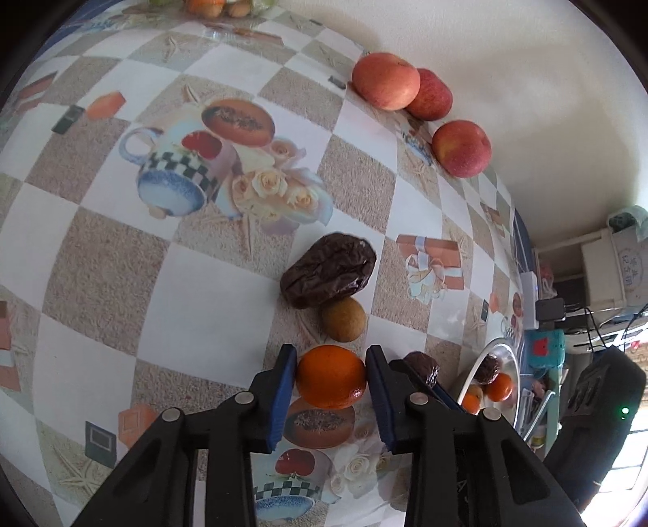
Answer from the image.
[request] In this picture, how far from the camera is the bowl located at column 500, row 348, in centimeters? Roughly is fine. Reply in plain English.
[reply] Looking through the camera, the bowl located at column 500, row 348 is about 23 cm away.
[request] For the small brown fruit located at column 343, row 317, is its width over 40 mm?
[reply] no
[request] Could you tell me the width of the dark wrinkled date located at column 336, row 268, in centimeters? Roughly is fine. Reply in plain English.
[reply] The width across the dark wrinkled date located at column 336, row 268 works out to 3 cm.
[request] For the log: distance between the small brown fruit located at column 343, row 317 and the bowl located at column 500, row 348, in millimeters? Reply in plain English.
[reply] The small brown fruit located at column 343, row 317 and the bowl located at column 500, row 348 sit about 223 mm from each other.
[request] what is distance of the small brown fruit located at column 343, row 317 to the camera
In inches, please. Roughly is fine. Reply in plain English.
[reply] The range from the camera to the small brown fruit located at column 343, row 317 is 5 in.
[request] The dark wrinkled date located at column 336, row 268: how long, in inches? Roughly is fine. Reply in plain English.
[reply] A ruler laid along the dark wrinkled date located at column 336, row 268 would read about 2 in.
